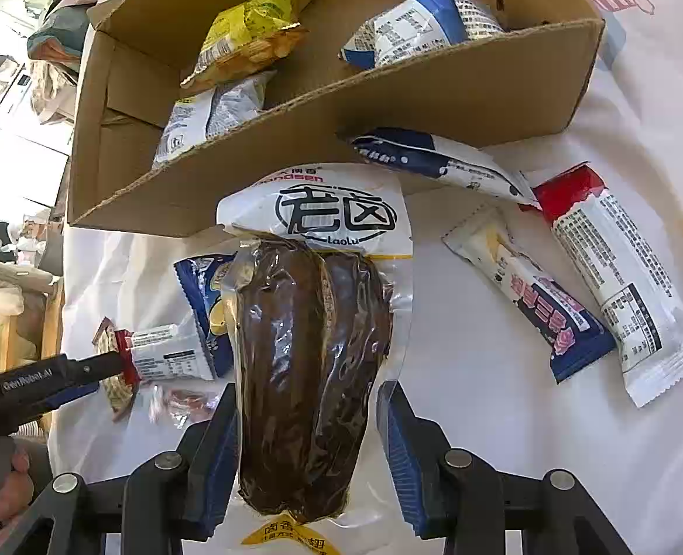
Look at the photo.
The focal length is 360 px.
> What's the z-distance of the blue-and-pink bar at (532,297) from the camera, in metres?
Maybe 0.125 metres.
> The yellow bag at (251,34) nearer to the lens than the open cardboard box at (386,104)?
Nope.
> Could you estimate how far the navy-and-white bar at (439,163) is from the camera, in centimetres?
Depth: 12.3 centimetres.
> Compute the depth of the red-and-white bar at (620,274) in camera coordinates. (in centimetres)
About 10.4 centimetres.
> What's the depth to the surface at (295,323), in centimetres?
Its depth is about 9.4 centimetres.
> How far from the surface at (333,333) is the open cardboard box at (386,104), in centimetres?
~8.4 centimetres
